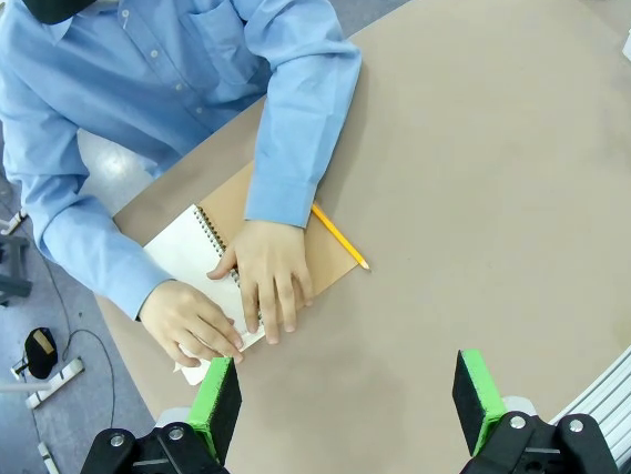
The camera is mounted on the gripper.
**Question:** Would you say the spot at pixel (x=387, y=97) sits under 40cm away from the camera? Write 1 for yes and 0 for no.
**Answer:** 0

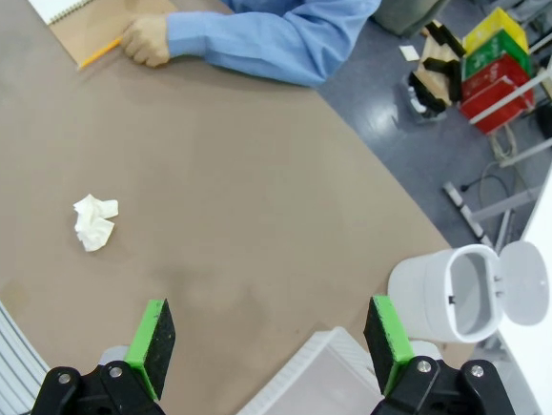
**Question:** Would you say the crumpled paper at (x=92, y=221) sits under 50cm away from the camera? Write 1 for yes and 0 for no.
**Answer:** 1

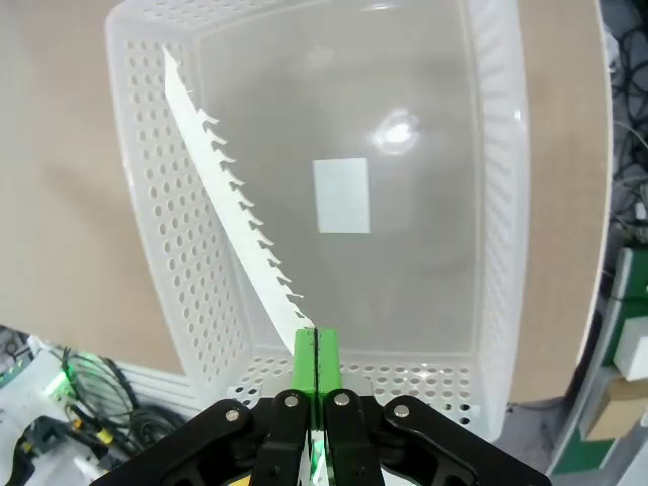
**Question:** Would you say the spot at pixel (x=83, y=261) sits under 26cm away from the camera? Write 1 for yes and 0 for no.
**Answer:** 0

